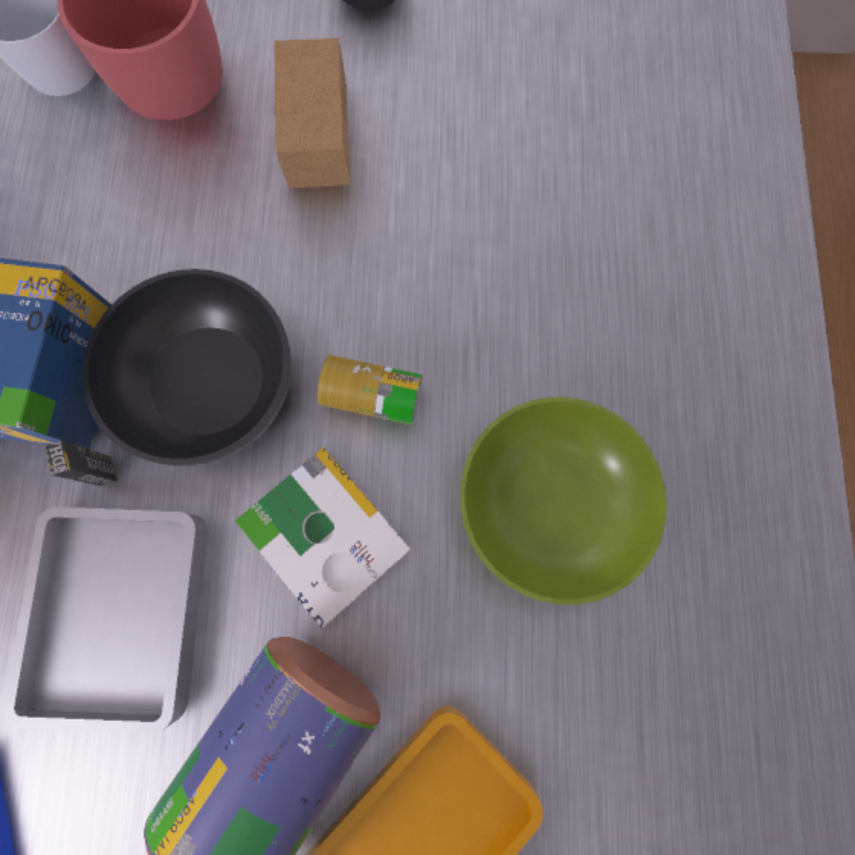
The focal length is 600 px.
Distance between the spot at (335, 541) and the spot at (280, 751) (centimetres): 11.9
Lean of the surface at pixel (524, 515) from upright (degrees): 90
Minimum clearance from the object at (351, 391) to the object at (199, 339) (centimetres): 1.8
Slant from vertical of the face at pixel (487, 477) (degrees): 48
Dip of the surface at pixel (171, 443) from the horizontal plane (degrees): 43
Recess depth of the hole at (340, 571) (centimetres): 0.5
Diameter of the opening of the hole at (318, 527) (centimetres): 2.0
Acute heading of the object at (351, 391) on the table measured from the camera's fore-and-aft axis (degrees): 81
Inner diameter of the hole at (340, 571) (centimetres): 2.3
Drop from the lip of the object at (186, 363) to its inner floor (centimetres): 3.5
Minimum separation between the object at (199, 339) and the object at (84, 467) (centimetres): 1.5
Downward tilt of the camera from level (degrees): 78
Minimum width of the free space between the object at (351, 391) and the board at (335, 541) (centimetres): 2.6
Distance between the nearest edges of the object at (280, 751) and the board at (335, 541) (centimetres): 1.1
